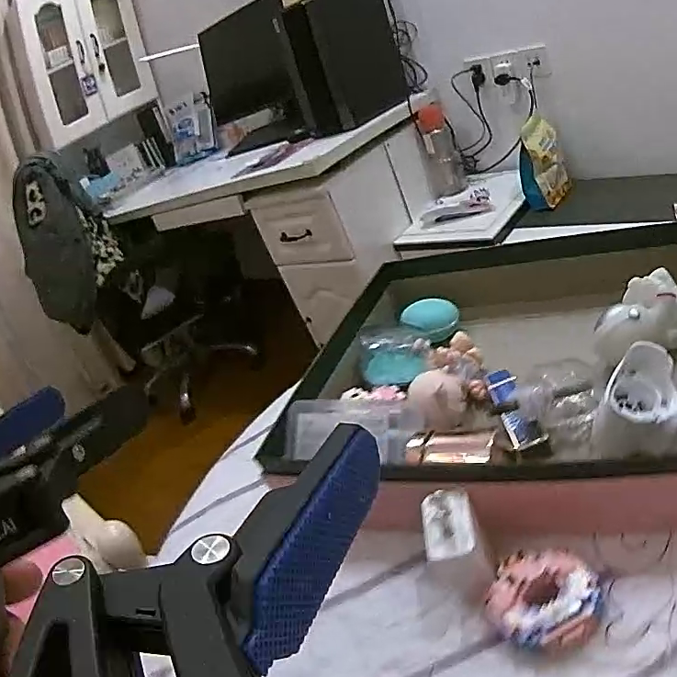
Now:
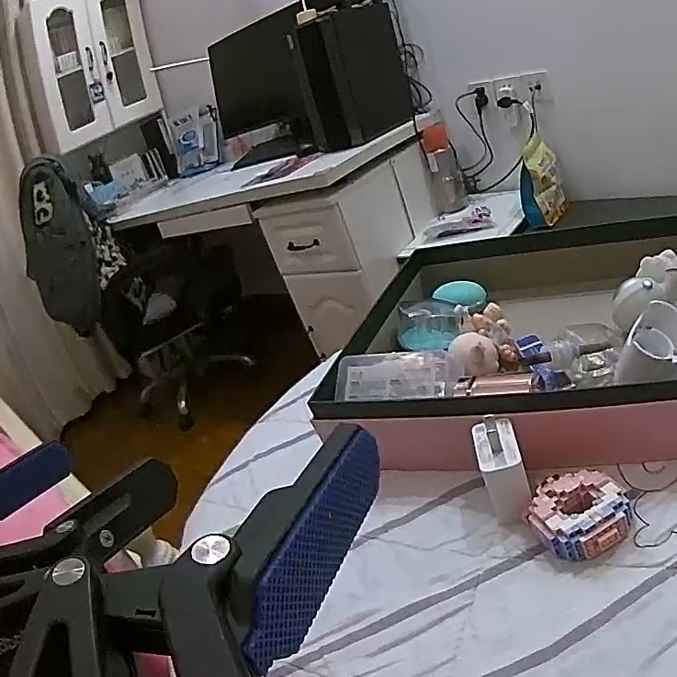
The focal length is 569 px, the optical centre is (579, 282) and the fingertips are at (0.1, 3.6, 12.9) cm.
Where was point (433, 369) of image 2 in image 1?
[386, 421]
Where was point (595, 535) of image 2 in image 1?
[558, 634]
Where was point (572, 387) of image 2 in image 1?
[542, 444]
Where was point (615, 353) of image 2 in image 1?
[595, 399]
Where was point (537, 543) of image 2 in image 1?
[497, 632]
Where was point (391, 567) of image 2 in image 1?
[343, 645]
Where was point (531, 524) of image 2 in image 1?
[490, 613]
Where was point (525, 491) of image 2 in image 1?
[485, 571]
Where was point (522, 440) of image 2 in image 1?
[480, 513]
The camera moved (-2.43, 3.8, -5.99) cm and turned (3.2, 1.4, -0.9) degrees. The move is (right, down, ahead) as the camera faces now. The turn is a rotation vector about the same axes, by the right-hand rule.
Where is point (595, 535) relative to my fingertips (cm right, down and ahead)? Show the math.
Same point in image 1: (558, 634)
Lens distortion: too large to triangulate
Depth ≈ 26.1 cm
Right of the camera ≈ 0.8 cm
Down from the camera ≈ 12.5 cm
Offset = (right, down, depth) - fingertips = (0.8, 12.5, 26.1) - (0.1, 3.6, 12.9) = (0.7, 8.9, 13.2) cm
Between the fingers? no
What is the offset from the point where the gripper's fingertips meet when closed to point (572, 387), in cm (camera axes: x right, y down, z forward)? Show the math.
Same point in image 1: (542, 444)
Lens distortion: small
Corrected for the turn = (542, 444) rotated by (-3.2, -1.4, 0.9) degrees = (524, 479)
Shift in y = 479 - 387 = 92 px
Pixels from centre = 479 - 282 = 197 px
Depth = (focal length * move down - pixels from centre * move ahead) / shift = (569 * 3.8 - 197 * (-5.99)) / 92 = (2162.2 - (-1180.03)) / 92 = 3342.23 / 92 = 36.3 cm
Right of the camera = (x - centre x) * depth / focal length = (572 - 579) * 36.3 / 569 = -0.4 cm
Down from the camera = (y - centre y) * depth / focal length = (387 - 282) * 36.3 / 569 = 6.7 cm
Offset = (right, down, depth) - fingertips = (-0.4, 6.7, 36.3) - (0.1, 3.6, 12.9) = (-0.5, 3.1, 23.4) cm
Between the fingers? no
